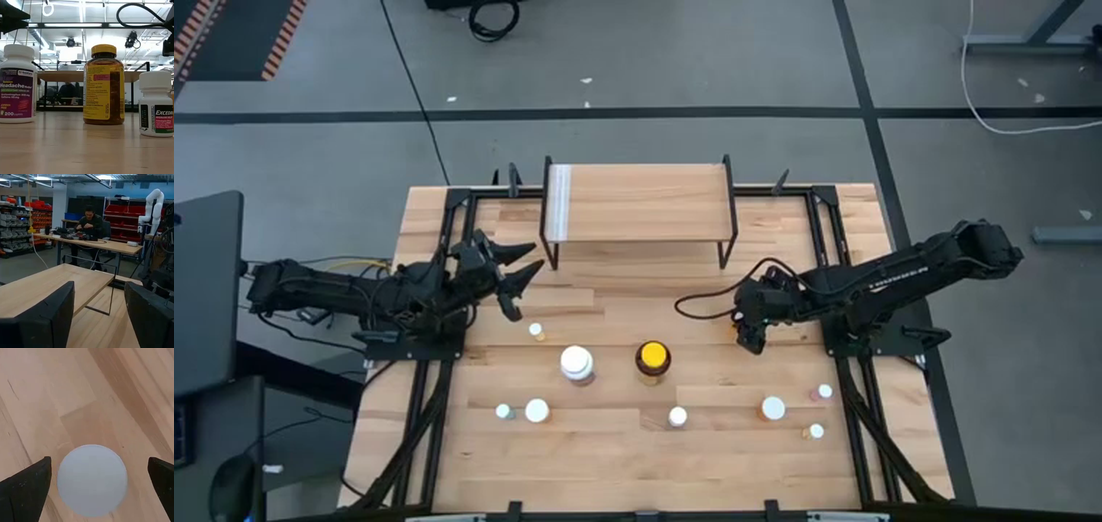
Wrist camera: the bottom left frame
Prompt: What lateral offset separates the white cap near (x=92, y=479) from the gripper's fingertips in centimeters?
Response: 0.7 to the left

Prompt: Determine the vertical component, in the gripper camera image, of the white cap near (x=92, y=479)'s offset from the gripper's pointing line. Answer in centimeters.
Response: 0.9 down

